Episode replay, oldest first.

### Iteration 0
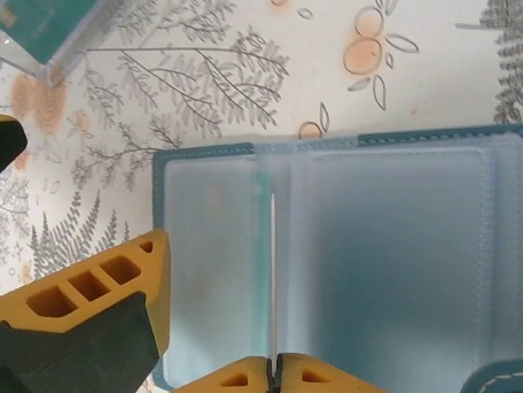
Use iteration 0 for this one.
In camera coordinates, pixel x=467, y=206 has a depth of 11.3 centimeters.

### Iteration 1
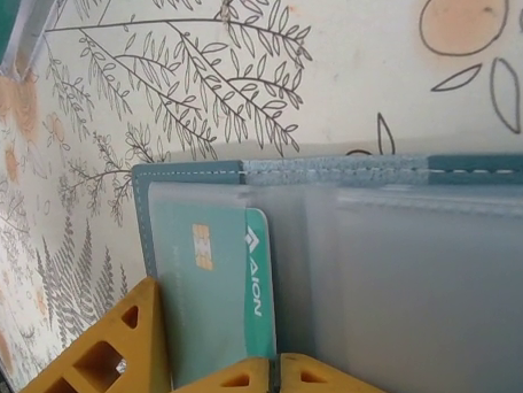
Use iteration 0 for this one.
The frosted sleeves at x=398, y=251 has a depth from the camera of 12.5 centimeters.
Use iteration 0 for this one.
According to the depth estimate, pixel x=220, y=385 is 7.6 centimeters from the camera.
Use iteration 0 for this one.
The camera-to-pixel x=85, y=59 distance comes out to 25.2 centimeters.
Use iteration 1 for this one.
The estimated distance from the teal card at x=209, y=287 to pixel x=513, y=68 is 7.9 centimeters.
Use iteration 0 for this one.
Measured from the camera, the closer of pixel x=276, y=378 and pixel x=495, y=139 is pixel x=276, y=378.
